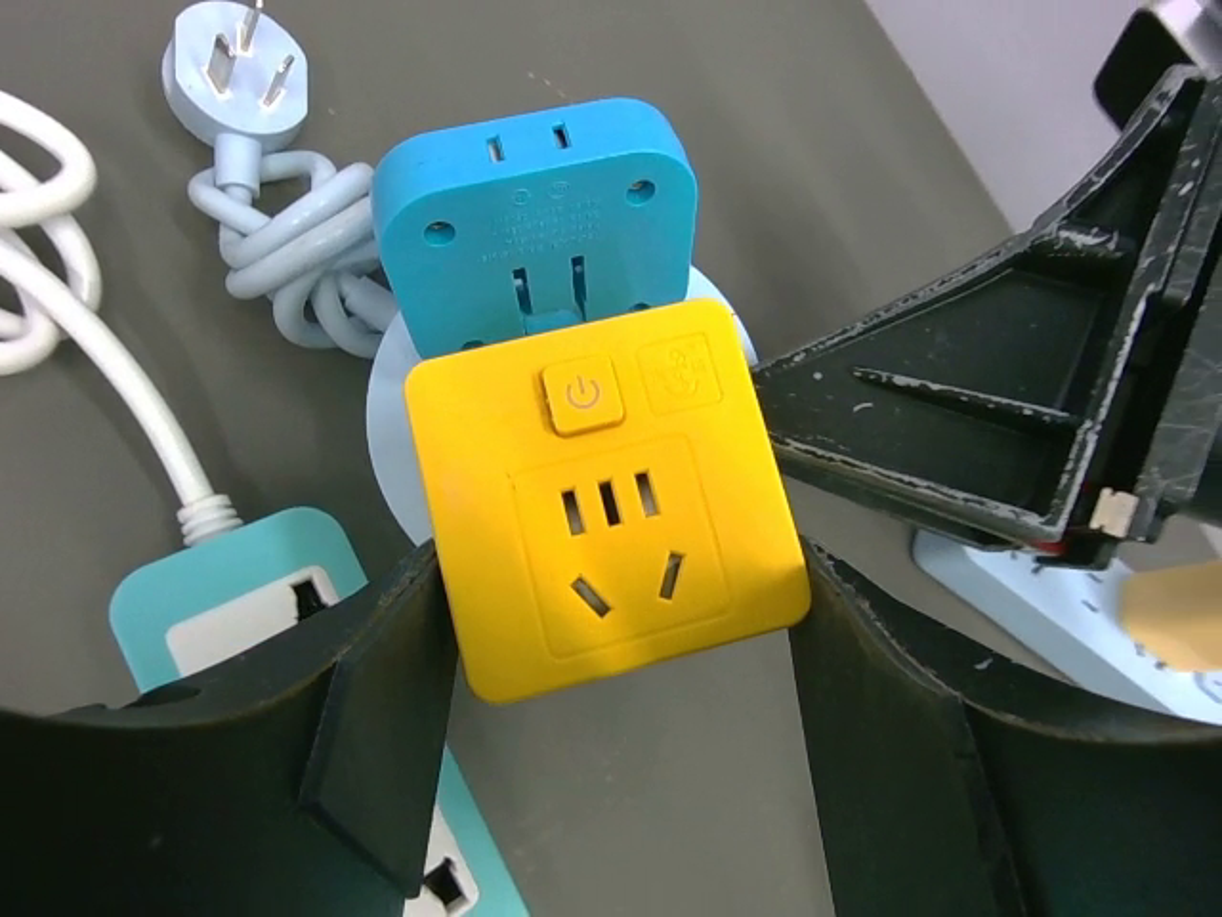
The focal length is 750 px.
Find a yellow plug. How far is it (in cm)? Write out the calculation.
Pixel: (613, 524)
Opposite edges: (435, 539), (772, 455)
Apparent size = sqrt((772 - 435)^2 + (539 - 455)^2) = 347 px
Real size: about 5.8 cm
Distance = focal length * real size / apparent size = 750 * 5.8 / 347 = 12.5 cm
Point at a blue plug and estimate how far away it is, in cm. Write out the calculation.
Pixel: (541, 220)
Opposite edges: (380, 256), (696, 184)
Apparent size = sqrt((696 - 380)^2 + (256 - 184)^2) = 324 px
Real size: about 6.2 cm
Distance = focal length * real size / apparent size = 750 * 6.2 / 324 = 14.4 cm
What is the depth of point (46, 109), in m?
0.199
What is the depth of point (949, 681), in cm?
7.8
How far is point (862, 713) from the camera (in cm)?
9.7
